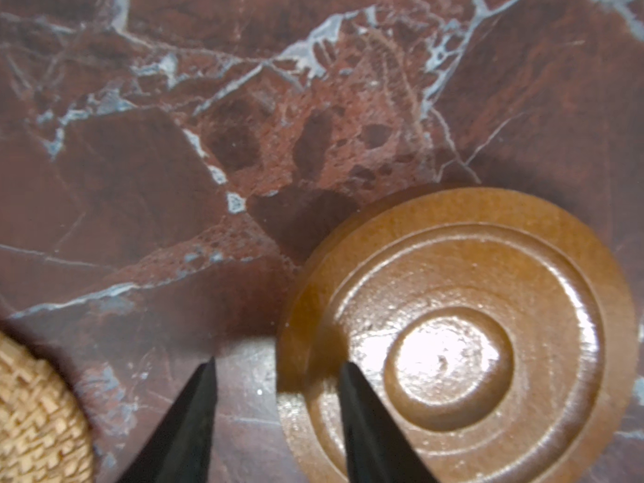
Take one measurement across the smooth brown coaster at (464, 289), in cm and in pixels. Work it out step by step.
Actual span: about 10.8 cm
Opposite edges: (278, 335), (636, 335)
Span in the image = 636 - 278 = 358 px
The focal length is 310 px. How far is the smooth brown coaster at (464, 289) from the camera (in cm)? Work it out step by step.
Depth = focal length * actual span / span in the image = 310 * 10.8 / 358 = 9.4 cm
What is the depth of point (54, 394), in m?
0.101
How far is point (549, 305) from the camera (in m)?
0.093
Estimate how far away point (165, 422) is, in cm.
6.9
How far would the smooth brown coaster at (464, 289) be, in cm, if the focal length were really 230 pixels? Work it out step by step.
Depth = focal length * actual span / span in the image = 230 * 10.8 / 358 = 6.9 cm
